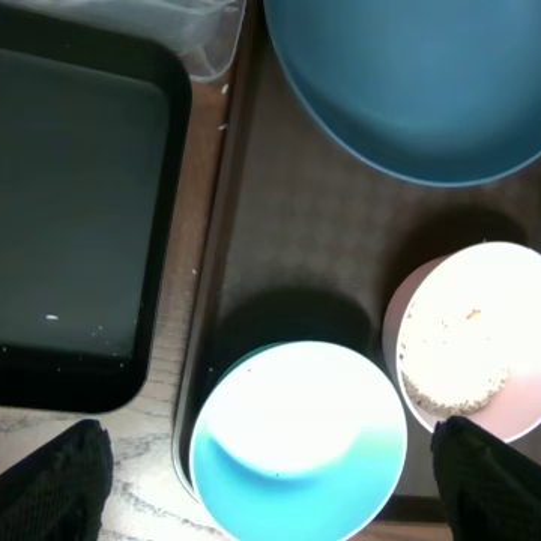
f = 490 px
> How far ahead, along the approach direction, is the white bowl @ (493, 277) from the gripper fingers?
About 20.1 cm along the axis.
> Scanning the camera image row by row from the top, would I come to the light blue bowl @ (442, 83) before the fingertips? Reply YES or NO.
YES.
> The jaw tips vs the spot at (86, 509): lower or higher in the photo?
In the photo, the jaw tips appear higher than the spot at (86, 509).
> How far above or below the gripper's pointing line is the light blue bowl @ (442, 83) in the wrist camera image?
Move 4.4 cm up.
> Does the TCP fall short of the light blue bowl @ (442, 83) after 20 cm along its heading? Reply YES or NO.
YES
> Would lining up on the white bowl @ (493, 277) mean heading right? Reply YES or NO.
YES
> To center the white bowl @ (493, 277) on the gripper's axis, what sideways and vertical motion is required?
Go 14.1 cm right and 6.5 cm down.
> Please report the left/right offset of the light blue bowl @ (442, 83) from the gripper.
11.0 cm right, approximately.
